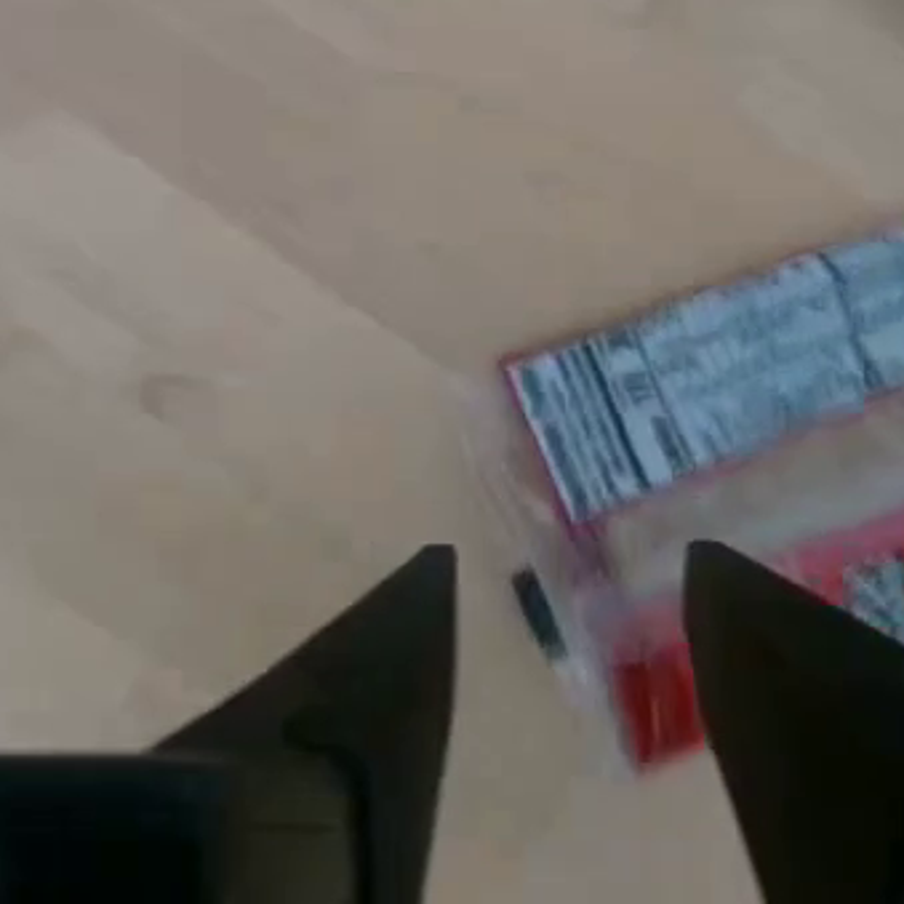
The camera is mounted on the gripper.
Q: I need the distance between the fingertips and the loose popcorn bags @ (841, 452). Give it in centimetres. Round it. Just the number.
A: 12
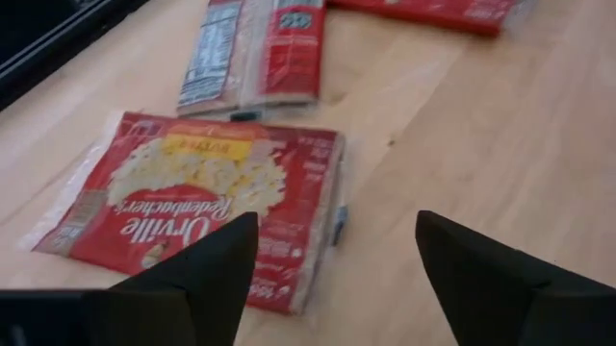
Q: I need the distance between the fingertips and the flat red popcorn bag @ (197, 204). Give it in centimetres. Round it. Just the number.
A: 10
